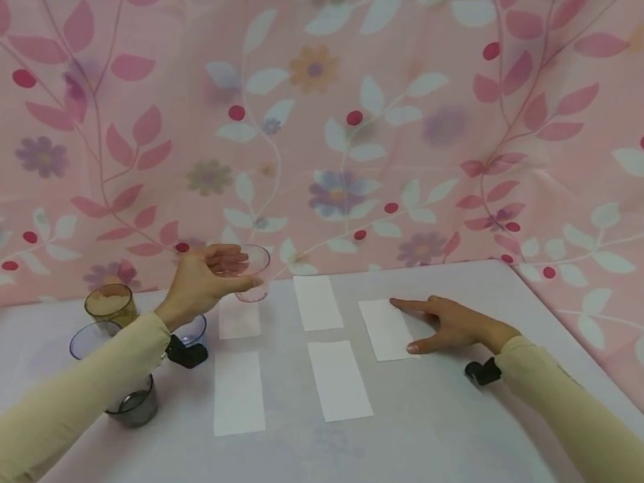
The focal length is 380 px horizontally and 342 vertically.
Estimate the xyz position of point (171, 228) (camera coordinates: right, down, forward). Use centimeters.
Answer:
(-25.7, -2.4, 62.0)

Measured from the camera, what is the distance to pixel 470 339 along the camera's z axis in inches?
22.39

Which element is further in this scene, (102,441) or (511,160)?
(511,160)

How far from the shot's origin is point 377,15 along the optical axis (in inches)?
18.50

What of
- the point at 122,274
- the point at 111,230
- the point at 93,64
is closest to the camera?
the point at 93,64

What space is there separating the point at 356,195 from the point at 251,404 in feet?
1.298

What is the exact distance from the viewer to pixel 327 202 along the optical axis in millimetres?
646

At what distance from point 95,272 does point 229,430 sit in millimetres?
378

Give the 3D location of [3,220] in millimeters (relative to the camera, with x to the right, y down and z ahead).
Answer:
(-493, -36, 532)

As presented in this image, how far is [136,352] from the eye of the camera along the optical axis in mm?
402

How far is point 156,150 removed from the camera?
1.585 ft

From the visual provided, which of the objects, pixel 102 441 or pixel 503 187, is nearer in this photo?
pixel 102 441

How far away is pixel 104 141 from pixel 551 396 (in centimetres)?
64.6

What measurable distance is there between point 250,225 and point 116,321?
0.935ft

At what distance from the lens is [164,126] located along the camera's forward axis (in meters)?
0.463

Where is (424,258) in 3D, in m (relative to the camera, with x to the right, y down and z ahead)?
(0.203, 0.037, 0.786)

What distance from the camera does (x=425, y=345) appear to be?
0.623 metres

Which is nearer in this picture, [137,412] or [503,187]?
[137,412]

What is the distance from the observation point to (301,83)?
0.513 meters

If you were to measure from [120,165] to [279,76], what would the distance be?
253 millimetres

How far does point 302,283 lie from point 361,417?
281mm

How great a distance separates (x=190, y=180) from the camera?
55.6cm

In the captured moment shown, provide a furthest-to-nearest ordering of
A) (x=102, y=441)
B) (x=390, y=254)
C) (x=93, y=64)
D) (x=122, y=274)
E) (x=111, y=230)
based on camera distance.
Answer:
(x=390, y=254) → (x=122, y=274) → (x=111, y=230) → (x=102, y=441) → (x=93, y=64)
